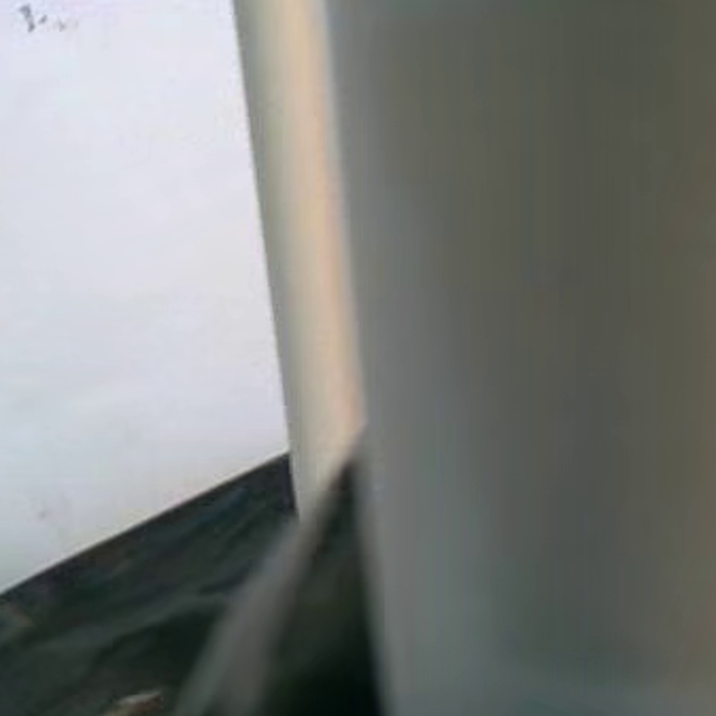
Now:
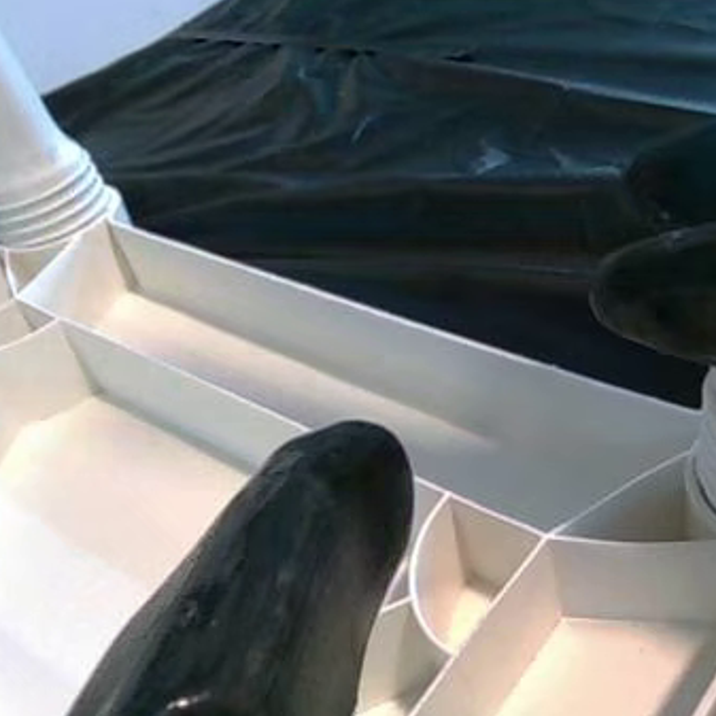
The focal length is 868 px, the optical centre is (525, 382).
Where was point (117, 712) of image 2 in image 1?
on the gripper
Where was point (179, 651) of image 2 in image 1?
on the gripper
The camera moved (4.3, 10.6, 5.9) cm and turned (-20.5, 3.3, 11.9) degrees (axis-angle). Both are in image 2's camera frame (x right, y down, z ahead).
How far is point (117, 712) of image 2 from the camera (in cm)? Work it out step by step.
Same point in image 1: it moves with the camera, so can't triangulate
Estimated depth ≈ 5.7 cm
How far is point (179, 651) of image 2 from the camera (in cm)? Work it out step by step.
Same point in image 1: it moves with the camera, so can't triangulate
Estimated depth ≈ 6.0 cm
